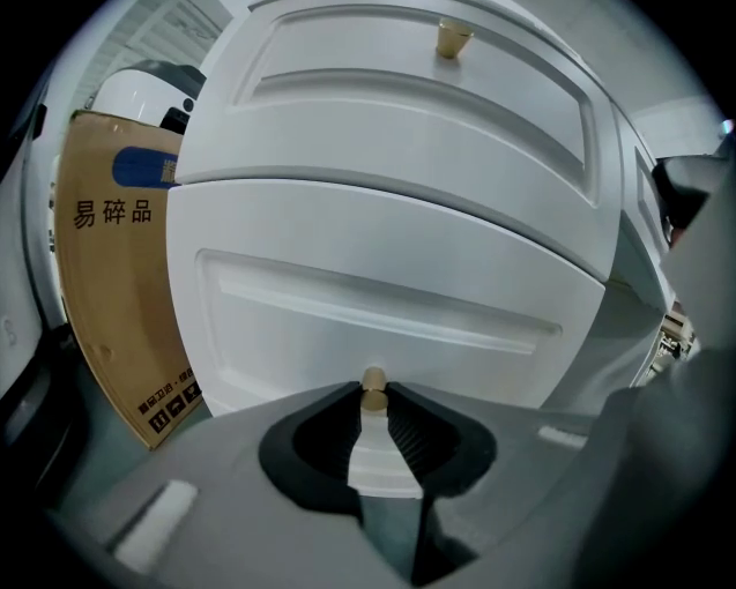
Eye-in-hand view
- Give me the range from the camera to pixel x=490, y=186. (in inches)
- 2.8 inches.
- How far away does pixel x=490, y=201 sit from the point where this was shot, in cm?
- 7.5 centimeters.
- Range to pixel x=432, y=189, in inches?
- 3.0 inches.
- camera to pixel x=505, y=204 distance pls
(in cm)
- 7.4 centimeters.
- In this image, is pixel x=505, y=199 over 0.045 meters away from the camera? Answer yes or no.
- Yes.
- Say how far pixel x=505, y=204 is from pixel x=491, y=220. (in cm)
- 1.2 centimeters.
